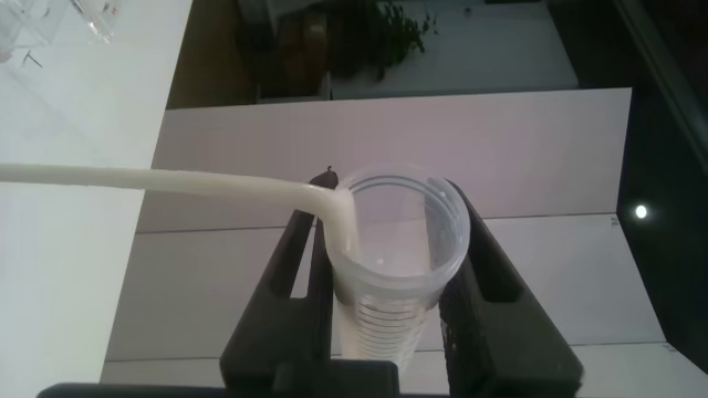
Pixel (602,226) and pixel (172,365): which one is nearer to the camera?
pixel (172,365)

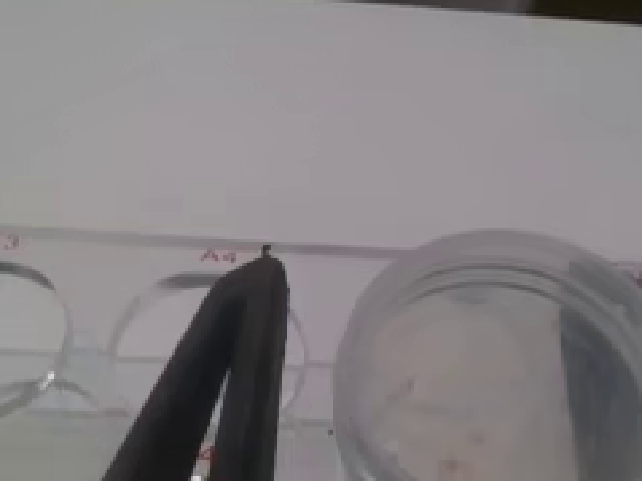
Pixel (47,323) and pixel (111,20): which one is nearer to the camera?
pixel (47,323)

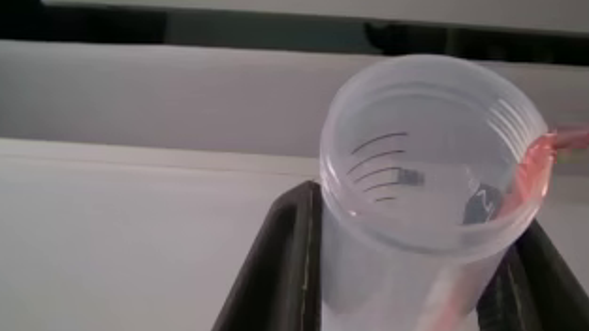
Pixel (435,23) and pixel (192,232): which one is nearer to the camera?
pixel (192,232)

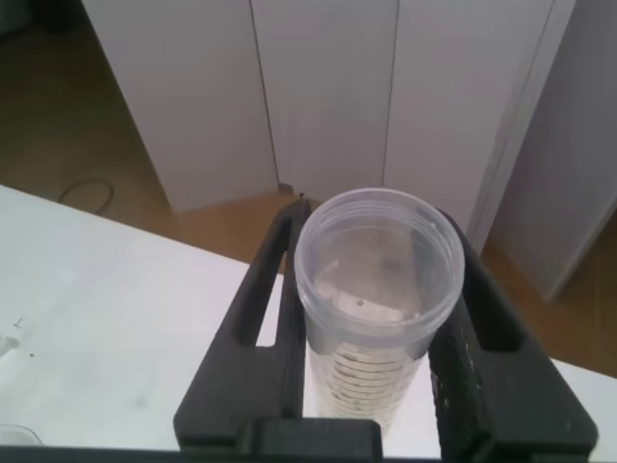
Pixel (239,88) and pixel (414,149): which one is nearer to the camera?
pixel (414,149)

